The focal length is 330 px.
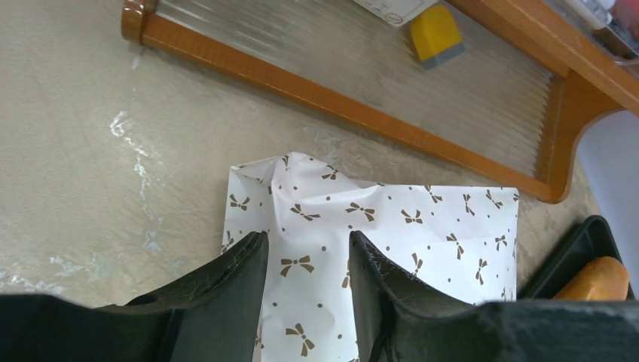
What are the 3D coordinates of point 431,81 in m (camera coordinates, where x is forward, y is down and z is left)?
(0.352, -0.112, -0.117)

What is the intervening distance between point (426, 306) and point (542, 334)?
0.039 meters

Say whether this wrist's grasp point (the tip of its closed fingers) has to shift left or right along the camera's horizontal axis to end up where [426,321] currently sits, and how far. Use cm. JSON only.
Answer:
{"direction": "right", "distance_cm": 2.2}

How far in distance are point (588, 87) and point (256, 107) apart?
419 mm

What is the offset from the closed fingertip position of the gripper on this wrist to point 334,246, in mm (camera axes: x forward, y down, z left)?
(21, 9, -12)

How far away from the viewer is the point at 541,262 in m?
0.440

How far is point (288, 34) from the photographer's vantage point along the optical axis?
0.280 meters

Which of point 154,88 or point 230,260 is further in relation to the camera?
point 154,88

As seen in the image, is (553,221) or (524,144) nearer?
(524,144)

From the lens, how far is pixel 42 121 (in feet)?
0.684

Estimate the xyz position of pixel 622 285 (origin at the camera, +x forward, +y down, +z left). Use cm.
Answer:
(44.2, 13.9, -41.1)

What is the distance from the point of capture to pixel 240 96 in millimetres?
264

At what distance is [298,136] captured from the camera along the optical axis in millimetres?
286

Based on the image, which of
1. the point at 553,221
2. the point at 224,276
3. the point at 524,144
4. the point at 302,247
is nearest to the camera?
the point at 224,276

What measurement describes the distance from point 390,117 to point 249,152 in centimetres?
13.3

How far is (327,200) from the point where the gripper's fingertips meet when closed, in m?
0.032

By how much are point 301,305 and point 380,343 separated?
0.311ft

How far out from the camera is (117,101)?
0.226 metres

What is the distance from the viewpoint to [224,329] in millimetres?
85

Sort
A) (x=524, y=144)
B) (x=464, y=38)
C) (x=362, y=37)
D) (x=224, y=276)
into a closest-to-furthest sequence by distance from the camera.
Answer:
(x=224, y=276)
(x=362, y=37)
(x=464, y=38)
(x=524, y=144)

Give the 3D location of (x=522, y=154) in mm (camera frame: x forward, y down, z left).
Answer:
(421, -39, -260)

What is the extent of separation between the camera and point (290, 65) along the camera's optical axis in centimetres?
28.1

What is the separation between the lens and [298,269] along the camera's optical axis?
0.538 feet

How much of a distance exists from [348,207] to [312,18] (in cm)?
19.7

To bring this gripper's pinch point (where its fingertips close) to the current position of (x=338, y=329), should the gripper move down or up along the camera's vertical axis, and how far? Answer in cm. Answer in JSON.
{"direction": "down", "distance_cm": 5.4}

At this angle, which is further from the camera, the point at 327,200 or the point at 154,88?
the point at 154,88

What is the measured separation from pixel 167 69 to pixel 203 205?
0.105 metres
